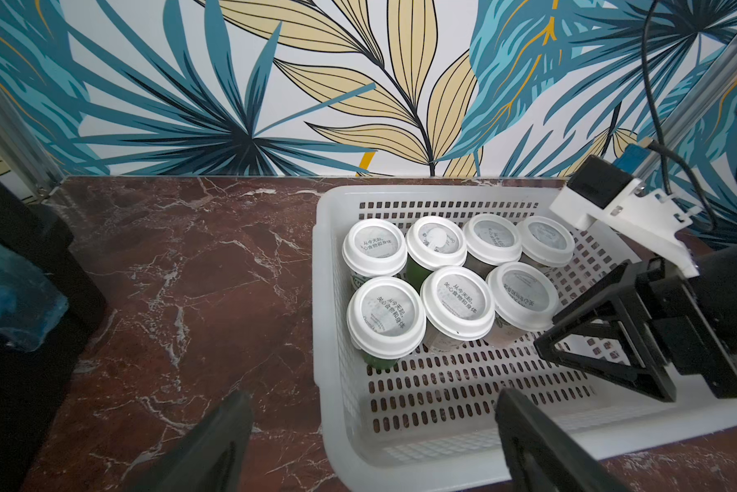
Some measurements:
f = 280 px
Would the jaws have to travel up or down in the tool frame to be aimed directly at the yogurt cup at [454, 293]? down
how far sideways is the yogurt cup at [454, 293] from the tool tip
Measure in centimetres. 8.2 centimeters to the right
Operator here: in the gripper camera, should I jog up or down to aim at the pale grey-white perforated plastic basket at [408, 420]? down
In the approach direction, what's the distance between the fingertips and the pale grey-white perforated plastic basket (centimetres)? 10.4 centimeters
